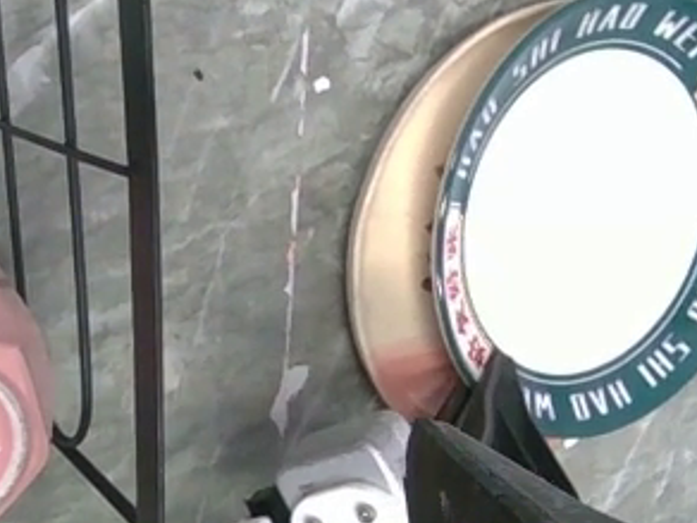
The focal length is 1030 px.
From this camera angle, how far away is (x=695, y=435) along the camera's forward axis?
609 millimetres

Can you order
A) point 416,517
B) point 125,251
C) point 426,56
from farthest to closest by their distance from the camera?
point 426,56 → point 125,251 → point 416,517

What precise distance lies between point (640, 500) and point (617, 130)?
22.3 cm

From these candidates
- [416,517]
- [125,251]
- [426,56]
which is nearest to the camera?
[416,517]

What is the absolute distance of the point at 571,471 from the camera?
1.849 ft

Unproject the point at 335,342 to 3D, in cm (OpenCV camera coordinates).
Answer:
(-0.8, 3.6, 46.0)

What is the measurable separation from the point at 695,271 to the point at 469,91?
16.3cm

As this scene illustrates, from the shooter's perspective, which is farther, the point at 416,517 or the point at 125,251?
the point at 125,251

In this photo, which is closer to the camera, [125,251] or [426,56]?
[125,251]

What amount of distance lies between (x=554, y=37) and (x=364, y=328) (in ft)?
0.467

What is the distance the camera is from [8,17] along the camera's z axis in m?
0.347

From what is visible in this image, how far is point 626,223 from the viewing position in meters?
0.516

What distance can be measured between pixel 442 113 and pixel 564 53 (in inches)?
2.18

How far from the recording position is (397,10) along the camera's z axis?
17.05 inches

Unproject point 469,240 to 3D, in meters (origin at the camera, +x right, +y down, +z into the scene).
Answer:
(0.048, -0.008, 0.455)

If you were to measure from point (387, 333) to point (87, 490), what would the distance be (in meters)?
0.148

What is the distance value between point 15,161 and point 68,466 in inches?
5.27

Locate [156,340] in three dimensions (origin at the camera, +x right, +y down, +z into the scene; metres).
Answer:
(-0.047, 0.019, 0.245)

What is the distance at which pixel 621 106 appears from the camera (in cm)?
48.8

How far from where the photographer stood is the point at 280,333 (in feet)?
1.453

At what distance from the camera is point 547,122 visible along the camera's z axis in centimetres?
46.7

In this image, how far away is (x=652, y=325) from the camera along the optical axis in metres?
0.536
